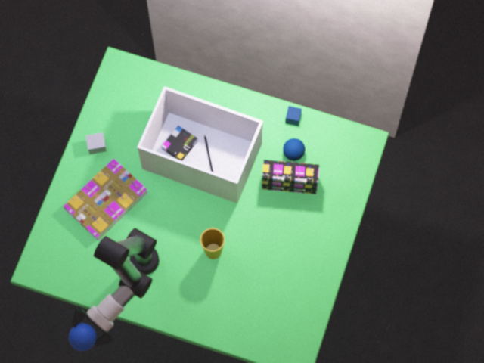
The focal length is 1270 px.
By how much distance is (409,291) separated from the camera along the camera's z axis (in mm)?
4347

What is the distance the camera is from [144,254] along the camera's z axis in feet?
11.212

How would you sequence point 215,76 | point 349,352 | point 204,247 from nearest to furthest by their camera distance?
point 204,247 < point 349,352 < point 215,76

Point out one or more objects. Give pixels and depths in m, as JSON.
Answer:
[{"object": "block", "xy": [96, 143], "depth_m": 3.690}, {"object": "cup", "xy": [212, 243], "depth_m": 3.613}]

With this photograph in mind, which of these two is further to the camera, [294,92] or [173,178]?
[294,92]

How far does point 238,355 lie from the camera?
11.510 ft

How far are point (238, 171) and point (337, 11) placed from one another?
0.587 m

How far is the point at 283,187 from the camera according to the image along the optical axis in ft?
11.973

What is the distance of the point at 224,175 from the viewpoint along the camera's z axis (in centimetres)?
369.2

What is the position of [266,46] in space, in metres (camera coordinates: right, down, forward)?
(0.082, -0.449, 4.213)

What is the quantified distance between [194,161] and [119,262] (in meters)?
0.601

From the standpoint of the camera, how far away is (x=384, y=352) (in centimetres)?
427.2

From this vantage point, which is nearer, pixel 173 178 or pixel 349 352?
pixel 173 178

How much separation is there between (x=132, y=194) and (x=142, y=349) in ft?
2.715

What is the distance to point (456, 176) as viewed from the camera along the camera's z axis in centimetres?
449.3

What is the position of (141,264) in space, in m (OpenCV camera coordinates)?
(-0.281, 0.232, 3.550)

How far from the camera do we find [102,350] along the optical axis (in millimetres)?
4279

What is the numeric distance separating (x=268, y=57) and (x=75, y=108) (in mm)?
775
